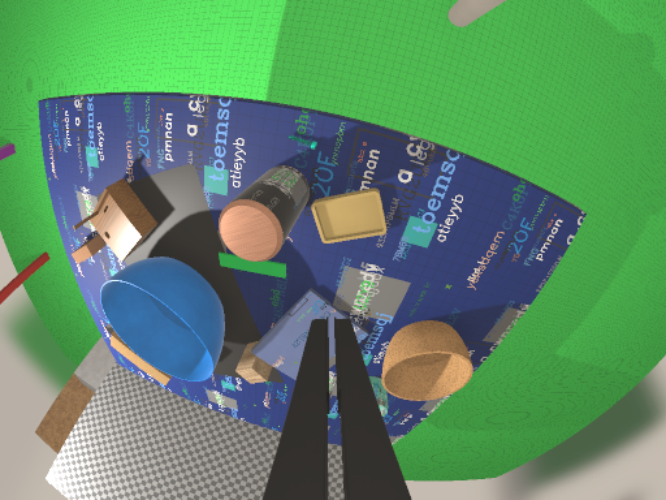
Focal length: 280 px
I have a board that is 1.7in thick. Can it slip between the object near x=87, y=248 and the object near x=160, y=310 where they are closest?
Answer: Yes
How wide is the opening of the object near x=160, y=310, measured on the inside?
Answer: 9.8in
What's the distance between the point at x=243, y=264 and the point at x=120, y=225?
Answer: 8.9in
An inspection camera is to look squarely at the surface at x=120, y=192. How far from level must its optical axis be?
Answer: 0°
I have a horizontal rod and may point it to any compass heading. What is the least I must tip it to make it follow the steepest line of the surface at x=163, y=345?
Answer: 78°
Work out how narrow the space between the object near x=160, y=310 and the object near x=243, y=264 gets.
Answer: 1.9in
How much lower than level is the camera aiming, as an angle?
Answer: 57°
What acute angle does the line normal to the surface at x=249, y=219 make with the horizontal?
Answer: 90°
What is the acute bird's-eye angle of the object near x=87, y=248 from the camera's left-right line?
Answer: 18°
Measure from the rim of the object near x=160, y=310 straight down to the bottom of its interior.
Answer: 4.3in
